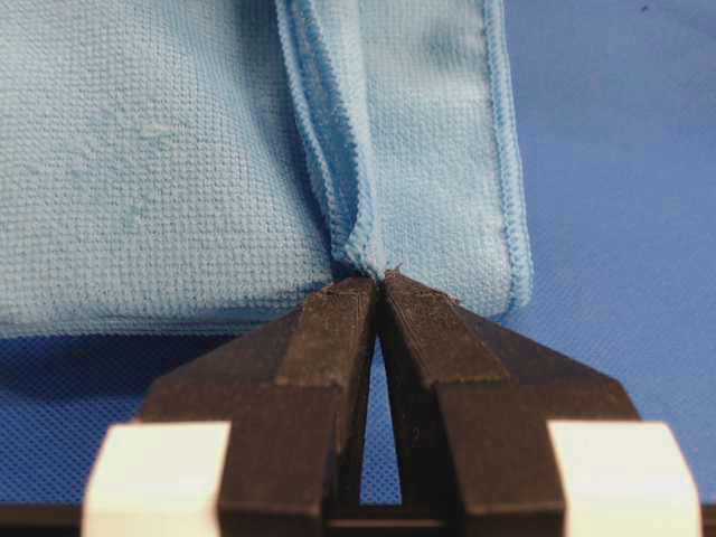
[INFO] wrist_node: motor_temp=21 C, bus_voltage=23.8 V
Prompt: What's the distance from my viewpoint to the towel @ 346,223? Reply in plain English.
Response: About 16.8 centimeters.

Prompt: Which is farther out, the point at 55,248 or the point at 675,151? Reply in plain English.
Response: It would be the point at 675,151.

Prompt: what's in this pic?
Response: A dark two-fingered gripper is at the edge of a light blue towel lying on a darker blue surface.

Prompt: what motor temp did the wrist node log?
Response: It logged a motor temp of 21 C.

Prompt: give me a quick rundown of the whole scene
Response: A light blue textured towel with stitched edges lies folded on a darker blue surface. A dark gripper with two fingers reaches in from the bottom of the frame, its tips meeting at a raised fold of the fabric. There's a white patch on each side of the gripper.

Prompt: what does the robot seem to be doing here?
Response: It looks to be gripping or handling a piece of fabric, maybe to fold or unfold it.

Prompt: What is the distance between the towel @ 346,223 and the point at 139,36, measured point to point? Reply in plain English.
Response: My estimate is 7.4 centimeters.

